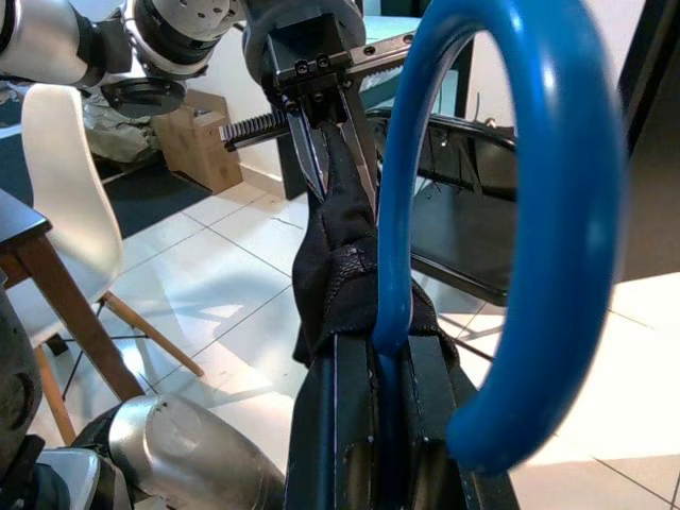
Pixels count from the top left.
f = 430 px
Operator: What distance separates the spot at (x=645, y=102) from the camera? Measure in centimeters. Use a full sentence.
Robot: The spot at (x=645, y=102) lies at roughly 86 cm from the camera.
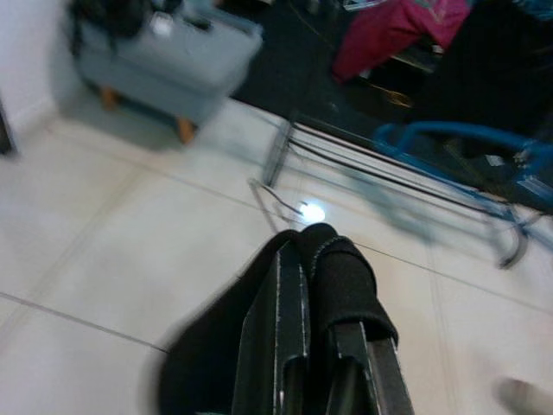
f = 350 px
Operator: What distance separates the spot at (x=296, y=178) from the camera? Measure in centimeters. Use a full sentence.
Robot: The spot at (x=296, y=178) lies at roughly 123 cm from the camera.
